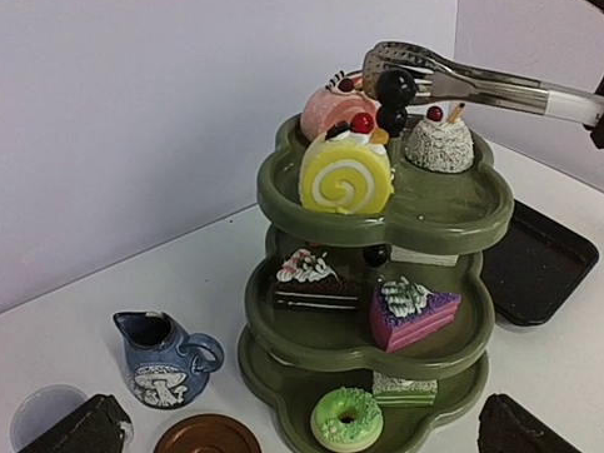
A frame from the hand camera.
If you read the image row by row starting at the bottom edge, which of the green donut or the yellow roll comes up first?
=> the green donut
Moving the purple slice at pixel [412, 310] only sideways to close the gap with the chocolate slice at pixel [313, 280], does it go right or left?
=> left
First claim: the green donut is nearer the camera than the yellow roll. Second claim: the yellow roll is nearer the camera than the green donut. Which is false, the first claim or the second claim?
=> the first claim
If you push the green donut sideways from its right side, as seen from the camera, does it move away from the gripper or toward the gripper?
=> toward the gripper
